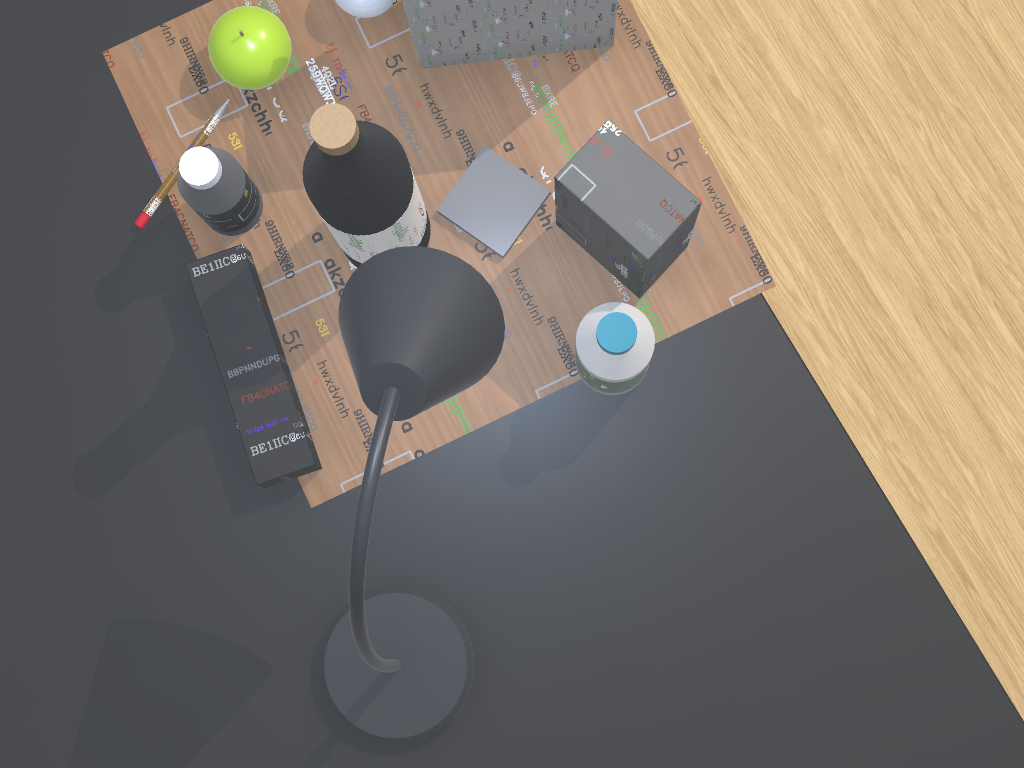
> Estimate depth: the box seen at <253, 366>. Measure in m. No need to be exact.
Approx. 1.3 meters.
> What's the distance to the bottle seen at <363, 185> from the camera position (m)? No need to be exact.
Approx. 1.1 meters.
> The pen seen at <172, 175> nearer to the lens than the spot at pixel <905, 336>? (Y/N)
Y.
